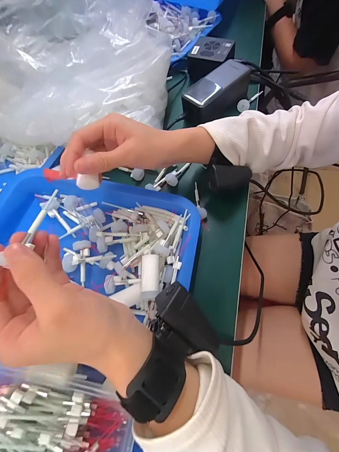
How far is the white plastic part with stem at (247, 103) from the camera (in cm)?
38.2
